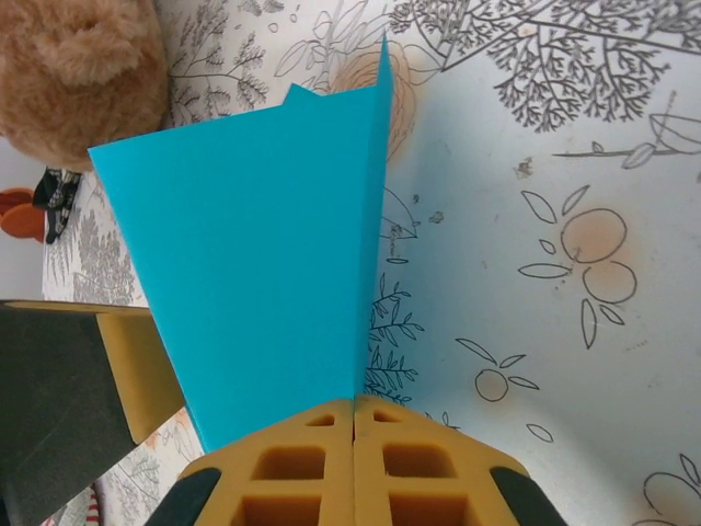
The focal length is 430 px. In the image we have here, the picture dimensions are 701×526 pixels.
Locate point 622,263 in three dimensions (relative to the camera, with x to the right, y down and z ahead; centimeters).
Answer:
(5.5, 0.0, 8.7)

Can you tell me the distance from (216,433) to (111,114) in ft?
0.575

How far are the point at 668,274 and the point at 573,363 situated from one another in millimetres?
26

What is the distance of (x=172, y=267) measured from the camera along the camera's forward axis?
10.2 cm

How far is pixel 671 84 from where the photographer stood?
0.266 ft

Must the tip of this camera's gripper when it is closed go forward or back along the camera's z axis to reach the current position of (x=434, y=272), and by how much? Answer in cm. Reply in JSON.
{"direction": "forward", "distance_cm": 2.5}

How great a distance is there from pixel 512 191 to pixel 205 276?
0.249 feet

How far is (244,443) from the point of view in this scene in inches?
2.80

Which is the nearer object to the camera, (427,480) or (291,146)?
(427,480)

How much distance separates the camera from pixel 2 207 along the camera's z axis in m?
0.506

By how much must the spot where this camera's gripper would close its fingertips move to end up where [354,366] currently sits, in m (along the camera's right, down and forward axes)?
(0.000, -0.010, 0.007)

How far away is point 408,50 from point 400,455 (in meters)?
0.109

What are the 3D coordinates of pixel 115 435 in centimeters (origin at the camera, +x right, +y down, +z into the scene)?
(-6.1, 4.5, 11.0)

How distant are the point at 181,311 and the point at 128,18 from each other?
14.7 cm

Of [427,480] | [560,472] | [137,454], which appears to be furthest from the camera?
[137,454]

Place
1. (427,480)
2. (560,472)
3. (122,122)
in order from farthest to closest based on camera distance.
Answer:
1. (122,122)
2. (560,472)
3. (427,480)

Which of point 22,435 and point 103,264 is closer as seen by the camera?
point 22,435

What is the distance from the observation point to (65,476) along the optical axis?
107mm

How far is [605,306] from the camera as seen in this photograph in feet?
0.291

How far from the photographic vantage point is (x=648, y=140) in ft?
0.275

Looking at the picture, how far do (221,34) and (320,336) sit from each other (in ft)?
0.559

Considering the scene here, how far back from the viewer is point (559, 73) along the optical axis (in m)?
0.096

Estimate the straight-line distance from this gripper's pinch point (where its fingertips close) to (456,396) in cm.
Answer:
3.3

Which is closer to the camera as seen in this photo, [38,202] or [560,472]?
[560,472]

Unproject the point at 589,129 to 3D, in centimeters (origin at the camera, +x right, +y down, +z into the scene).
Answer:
(5.1, -2.8, 9.1)

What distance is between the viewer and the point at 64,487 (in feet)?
0.349

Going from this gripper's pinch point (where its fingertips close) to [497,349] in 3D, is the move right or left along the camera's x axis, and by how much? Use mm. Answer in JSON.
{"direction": "right", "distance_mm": 35}
